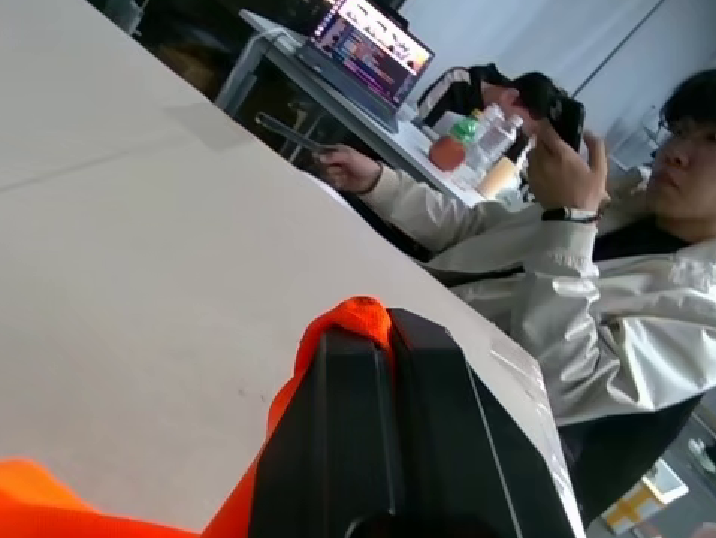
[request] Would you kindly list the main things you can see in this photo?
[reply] There is a black gripper holding orange cloth over a pale table, with people, an open laptop, clear plastic bottles and a white box with yellow tape in the background.
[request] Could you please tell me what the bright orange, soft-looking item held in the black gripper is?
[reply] A piece of fabric
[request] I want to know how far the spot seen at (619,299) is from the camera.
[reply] The camera is separated from the spot seen at (619,299) by 874 mm.
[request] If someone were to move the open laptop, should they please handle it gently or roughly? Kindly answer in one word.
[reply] Gently
